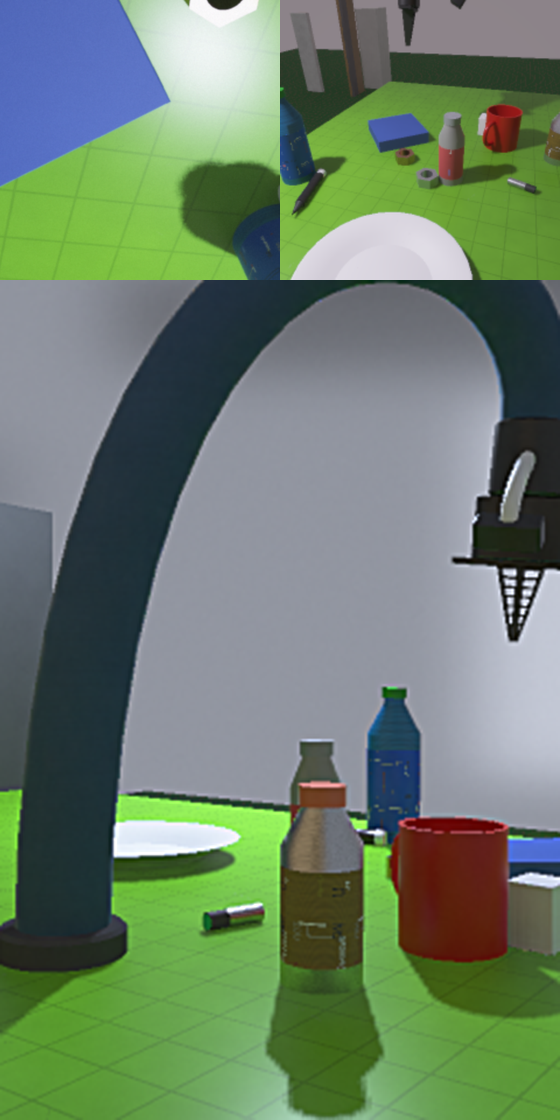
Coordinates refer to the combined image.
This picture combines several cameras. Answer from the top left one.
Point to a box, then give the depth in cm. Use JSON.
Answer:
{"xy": [14, 51], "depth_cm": 28.7}

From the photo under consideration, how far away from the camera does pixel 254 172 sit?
0.409 meters

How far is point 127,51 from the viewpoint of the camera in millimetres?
301

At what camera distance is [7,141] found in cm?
31.8

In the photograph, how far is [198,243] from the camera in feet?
1.444

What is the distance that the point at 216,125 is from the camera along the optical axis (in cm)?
37.8

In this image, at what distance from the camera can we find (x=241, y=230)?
43.2cm

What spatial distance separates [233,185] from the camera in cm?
41.2

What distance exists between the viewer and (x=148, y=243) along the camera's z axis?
1.409 feet
